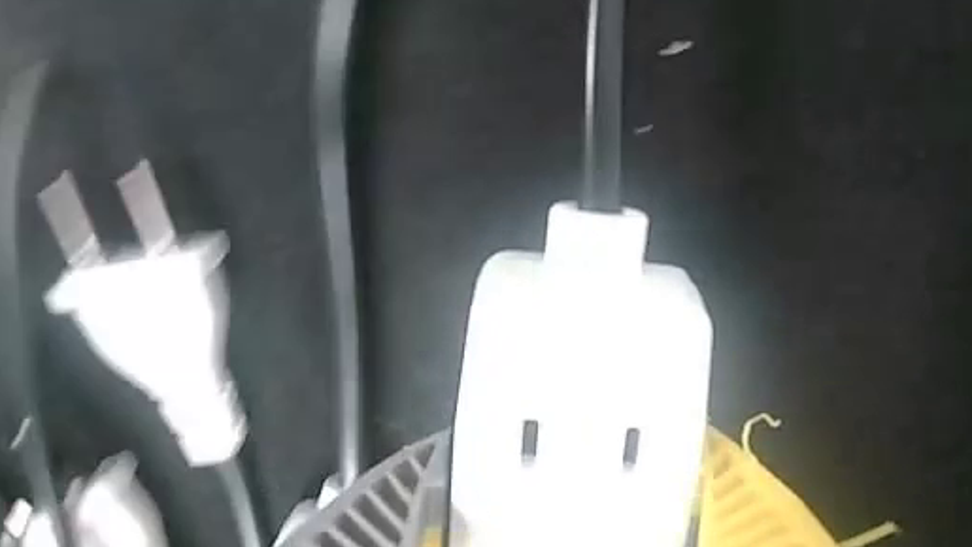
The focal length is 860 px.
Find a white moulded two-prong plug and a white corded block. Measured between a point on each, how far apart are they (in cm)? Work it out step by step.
White moulded two-prong plug: at (150, 308), depth ≈ 13.3 cm
White corded block: at (586, 359), depth ≈ 11.3 cm
Difference across the image ≈ 6.7 cm
Depth difference = 13.3 − 11.3 = 2.0 cm
Total distance = √(difference across the image² + depth difference²) = √(6.7² + 2.0²) = 7.0 cm
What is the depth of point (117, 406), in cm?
14.5
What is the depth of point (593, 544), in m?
0.120
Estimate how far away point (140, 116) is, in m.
0.129
